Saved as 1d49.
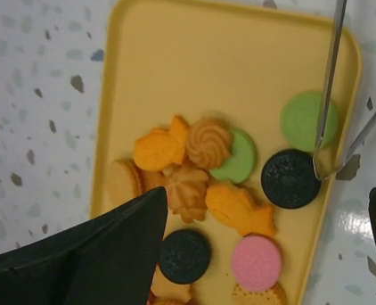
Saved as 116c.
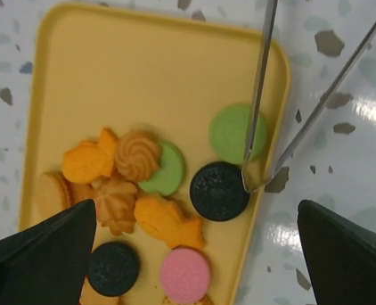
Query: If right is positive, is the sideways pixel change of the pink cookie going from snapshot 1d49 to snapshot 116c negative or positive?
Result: Negative
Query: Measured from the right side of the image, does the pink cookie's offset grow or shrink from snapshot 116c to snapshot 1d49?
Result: Shrink
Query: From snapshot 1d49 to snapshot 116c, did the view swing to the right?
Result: Yes
